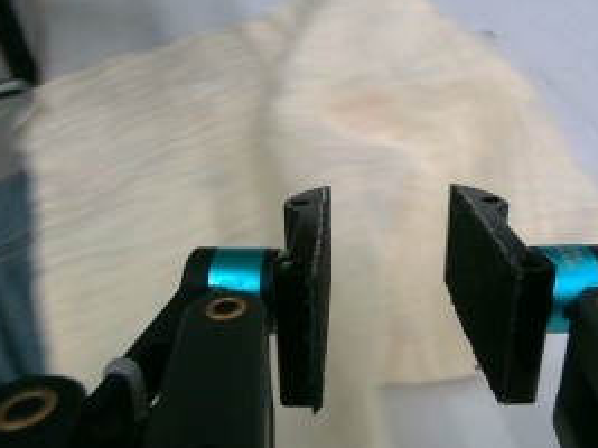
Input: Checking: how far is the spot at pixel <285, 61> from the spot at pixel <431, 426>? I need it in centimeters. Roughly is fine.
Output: Approximately 21 cm
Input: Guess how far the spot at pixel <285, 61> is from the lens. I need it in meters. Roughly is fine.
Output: Approximately 0.29 m
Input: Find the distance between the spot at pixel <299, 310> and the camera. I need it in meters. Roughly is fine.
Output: Approximately 0.08 m
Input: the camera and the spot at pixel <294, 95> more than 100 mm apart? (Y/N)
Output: Y
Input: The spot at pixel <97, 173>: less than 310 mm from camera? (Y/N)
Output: Y
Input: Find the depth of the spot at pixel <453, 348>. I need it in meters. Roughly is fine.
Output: Approximately 0.17 m
